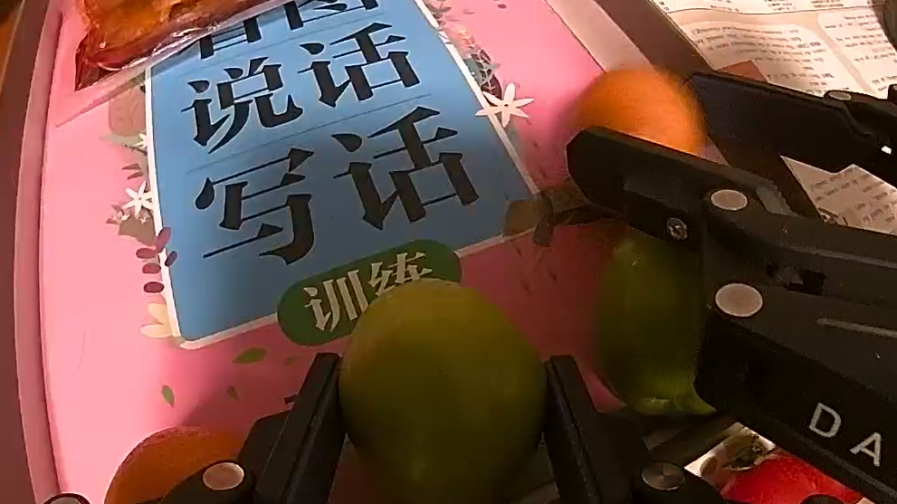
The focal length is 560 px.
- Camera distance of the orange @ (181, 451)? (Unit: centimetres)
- 9.2 cm.
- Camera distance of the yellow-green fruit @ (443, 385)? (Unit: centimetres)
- 9.5 cm.
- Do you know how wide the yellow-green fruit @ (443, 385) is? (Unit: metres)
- 0.038 m.
